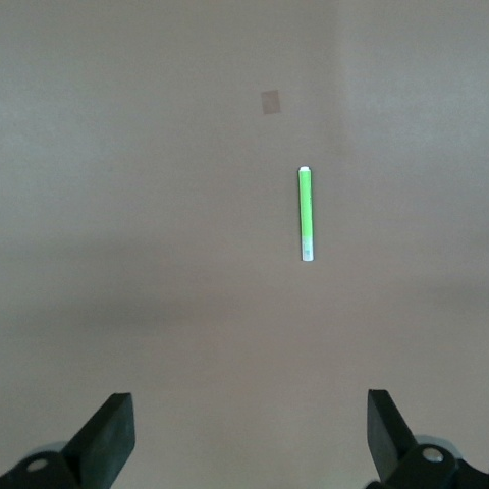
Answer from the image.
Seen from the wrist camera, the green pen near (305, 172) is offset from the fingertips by 4.8 centimeters to the right.
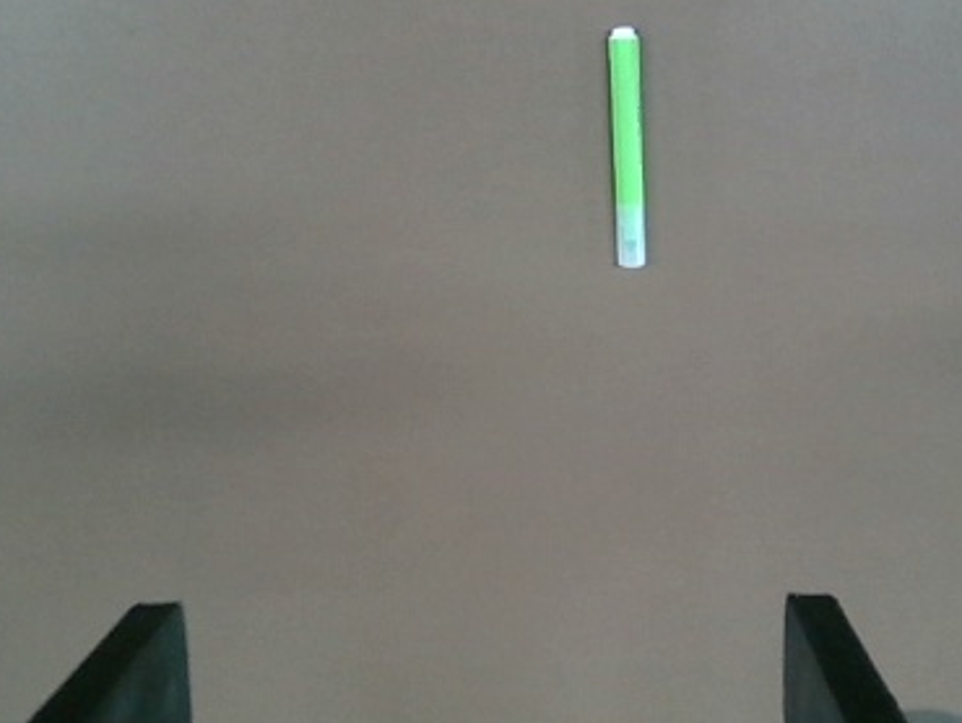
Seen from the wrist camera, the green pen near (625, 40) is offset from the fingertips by 4.8 centimeters to the right.
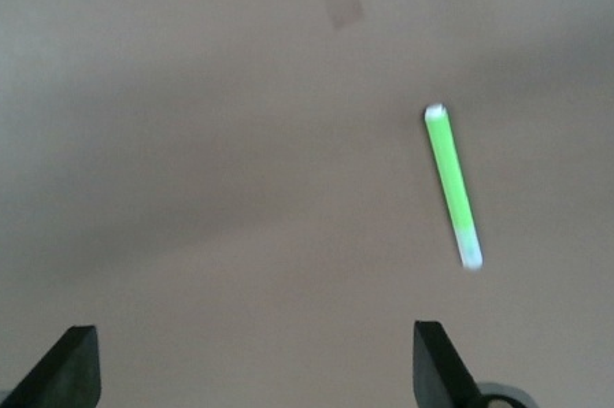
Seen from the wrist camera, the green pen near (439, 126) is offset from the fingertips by 11.6 centimeters to the right.
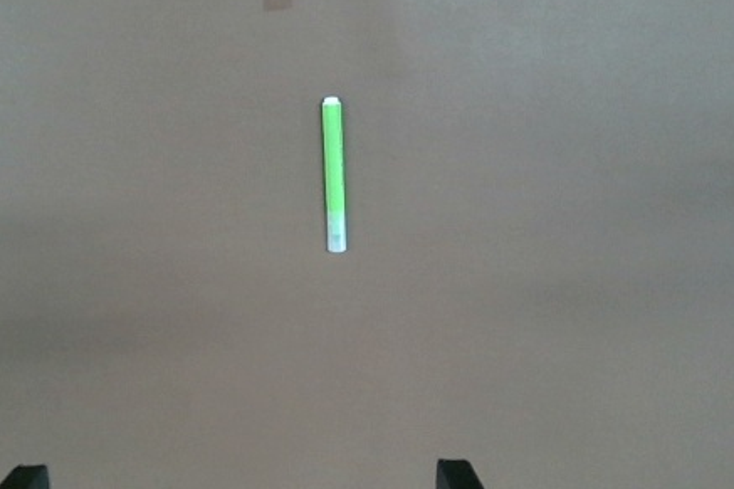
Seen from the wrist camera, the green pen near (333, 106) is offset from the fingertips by 4.8 centimeters to the right.
